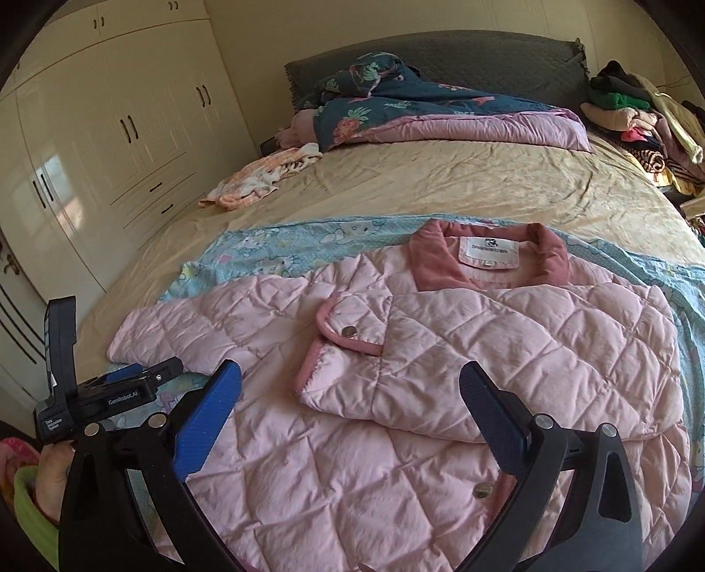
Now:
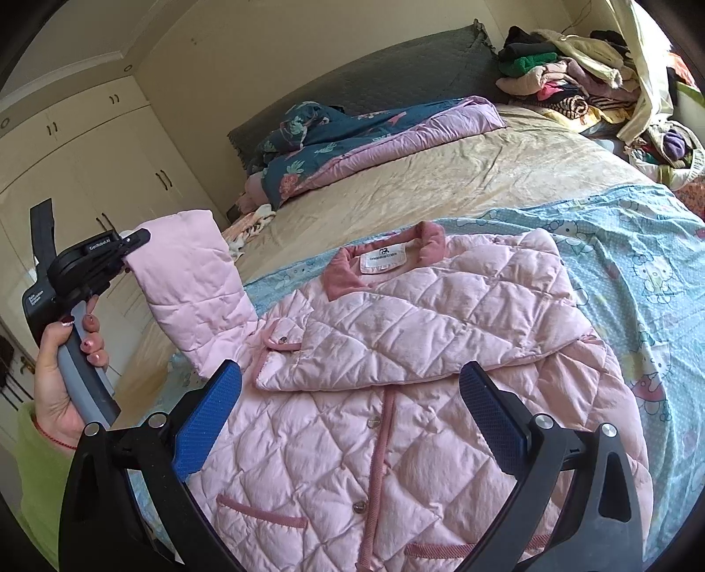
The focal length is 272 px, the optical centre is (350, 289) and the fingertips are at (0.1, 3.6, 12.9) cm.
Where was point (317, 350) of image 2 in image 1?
[413, 366]
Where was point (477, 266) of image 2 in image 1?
[616, 310]
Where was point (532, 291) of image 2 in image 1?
[658, 360]
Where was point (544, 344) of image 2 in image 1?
[660, 423]
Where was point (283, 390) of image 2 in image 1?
[347, 416]
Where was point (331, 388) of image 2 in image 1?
[432, 434]
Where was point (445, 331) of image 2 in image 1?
[588, 386]
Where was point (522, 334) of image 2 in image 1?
[648, 408]
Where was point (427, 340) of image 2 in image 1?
[573, 395]
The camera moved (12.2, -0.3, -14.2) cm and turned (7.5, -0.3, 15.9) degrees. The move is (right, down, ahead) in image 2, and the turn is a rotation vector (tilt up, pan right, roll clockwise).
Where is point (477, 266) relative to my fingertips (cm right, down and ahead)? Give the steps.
Match in image 1: (616, 310)
Lens distortion: too large to triangulate
Depth by eye: about 32.7 cm
Right of the camera: about 16.6 cm
Down from the camera: about -3.0 cm
From the fingertips = (right, down, depth) - fingertips = (16.6, -3.0, 32.7) - (0.1, 3.6, 12.9) = (16.5, -6.6, 19.8) cm
Between the fingers? no
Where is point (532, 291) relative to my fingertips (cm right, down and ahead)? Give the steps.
Match in image 1: (658, 360)
Lens distortion: too large to triangulate
Depth by eye: about 26.2 cm
Right of the camera: about 21.0 cm
Down from the camera: about 0.3 cm
From the fingertips = (right, down, depth) - fingertips = (21.0, 0.3, 26.2) - (0.1, 3.6, 12.9) = (20.9, -3.3, 13.3) cm
Between the fingers? no
